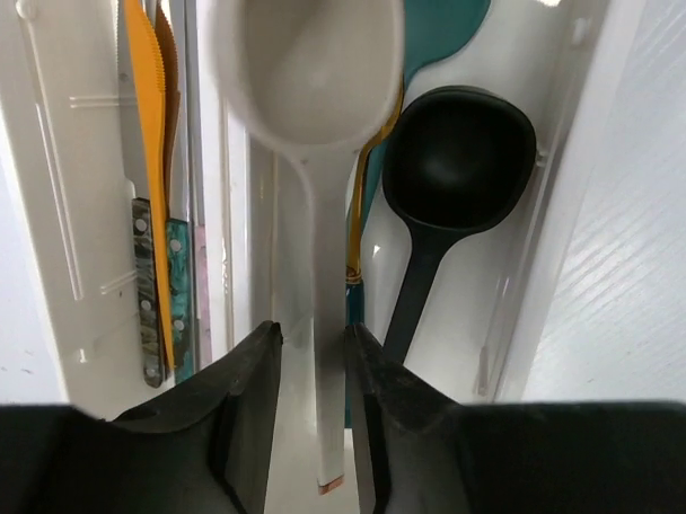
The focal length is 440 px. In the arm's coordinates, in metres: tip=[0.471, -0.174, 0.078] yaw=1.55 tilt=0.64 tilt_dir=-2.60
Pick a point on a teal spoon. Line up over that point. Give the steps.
Teal spoon: at (441, 27)
Where the gripper would land: (352, 283)
Offset right in the image: about 0.030 m
Offset up in the image: about 0.093 m
Image right, in the arm's axes = (cos(yaw), sin(yaw)) = (cos(1.55), sin(1.55)) = (0.021, 1.000)
Image up, in the arm's axes = (-sin(yaw), cos(yaw)) = (-1.000, 0.021)
Move = offset right * image right + offset up * image up = 0.030 * (0.021, 1.000) + 0.093 * (-1.000, 0.021) = (-0.092, 0.032) m
New position = tip + move = (0.471, -0.174) + (-0.092, 0.032) = (0.379, -0.142) m
Length of the move = sqrt((-0.092)^2 + 0.032^2) = 0.097 m
Lined up before the move (within 0.02 m)? 0.097 >= 0.02, so no
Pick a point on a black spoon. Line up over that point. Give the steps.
Black spoon: at (460, 147)
Where the gripper would land: (352, 283)
Offset right in the image: about 0.040 m
Offset up in the image: about 0.057 m
Image right, in the arm's axes = (cos(yaw), sin(yaw)) = (cos(1.55), sin(1.55)) = (0.021, 1.000)
Image up, in the arm's axes = (-sin(yaw), cos(yaw)) = (-1.000, 0.021)
Move = offset right * image right + offset up * image up = 0.040 * (0.021, 1.000) + 0.057 * (-1.000, 0.021) = (-0.056, 0.041) m
New position = tip + move = (0.471, -0.174) + (-0.056, 0.041) = (0.415, -0.133) m
Length of the move = sqrt((-0.056)^2 + 0.041^2) = 0.069 m
Lined up before the move (within 0.02 m)? 0.069 >= 0.02, so no
